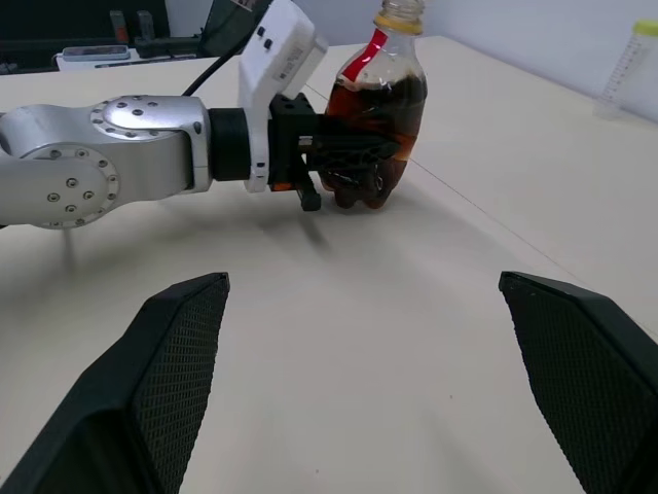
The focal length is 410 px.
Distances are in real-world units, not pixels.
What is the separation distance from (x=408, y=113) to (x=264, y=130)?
0.10 m

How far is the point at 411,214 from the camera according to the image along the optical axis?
0.33m

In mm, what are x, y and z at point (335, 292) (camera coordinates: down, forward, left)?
(29, 260, -7)

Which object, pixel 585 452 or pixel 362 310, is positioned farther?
pixel 362 310

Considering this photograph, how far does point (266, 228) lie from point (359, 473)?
177mm

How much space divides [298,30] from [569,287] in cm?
19.2

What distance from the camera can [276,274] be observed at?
0.27m

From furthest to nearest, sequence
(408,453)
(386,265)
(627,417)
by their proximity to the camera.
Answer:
(386,265)
(408,453)
(627,417)

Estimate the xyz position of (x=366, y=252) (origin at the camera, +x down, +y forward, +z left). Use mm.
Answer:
(4, 290, -30)

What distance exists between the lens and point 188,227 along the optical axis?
0.29m

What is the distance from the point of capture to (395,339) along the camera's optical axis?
0.773 feet

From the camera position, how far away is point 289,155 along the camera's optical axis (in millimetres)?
269

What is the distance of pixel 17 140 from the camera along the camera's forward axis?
206 millimetres

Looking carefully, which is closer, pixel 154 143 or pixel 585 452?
pixel 585 452

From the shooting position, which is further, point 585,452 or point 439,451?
point 439,451

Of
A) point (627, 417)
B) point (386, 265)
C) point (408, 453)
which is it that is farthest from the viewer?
point (386, 265)

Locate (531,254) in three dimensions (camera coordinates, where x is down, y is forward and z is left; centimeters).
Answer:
(0.6, 30.5, -15.6)

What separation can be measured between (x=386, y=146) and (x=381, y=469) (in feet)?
0.66

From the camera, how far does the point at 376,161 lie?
29.4cm

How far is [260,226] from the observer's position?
0.30 m

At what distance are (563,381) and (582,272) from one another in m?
0.26

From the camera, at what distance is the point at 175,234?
289 mm
